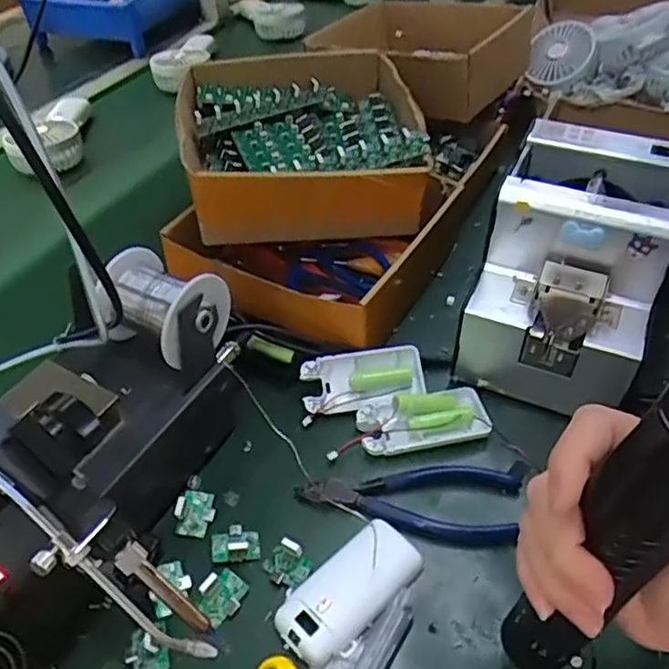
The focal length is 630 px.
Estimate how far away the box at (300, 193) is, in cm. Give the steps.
Edge pixels: (175, 131), (425, 131)
True size ≈ 23.5 cm
Size in the image = 425 - 175 = 250 px
Distance = focal length × true size / size in the image = 630 × 23.5 / 250 = 59.2 cm
